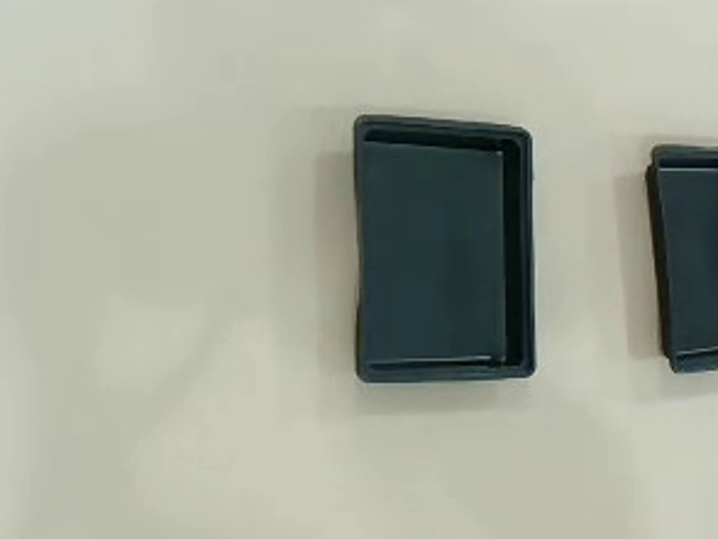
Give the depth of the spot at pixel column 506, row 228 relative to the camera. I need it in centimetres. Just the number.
67.3
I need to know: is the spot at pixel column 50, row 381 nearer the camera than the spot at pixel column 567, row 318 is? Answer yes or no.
Yes
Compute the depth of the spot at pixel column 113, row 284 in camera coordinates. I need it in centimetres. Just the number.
59.2
